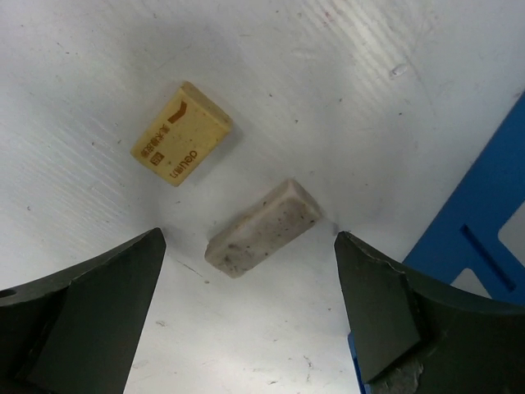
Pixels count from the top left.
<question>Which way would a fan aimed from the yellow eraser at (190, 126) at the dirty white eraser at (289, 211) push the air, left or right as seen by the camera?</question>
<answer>right</answer>
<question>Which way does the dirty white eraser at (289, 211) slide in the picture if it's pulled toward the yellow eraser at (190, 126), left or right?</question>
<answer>left</answer>
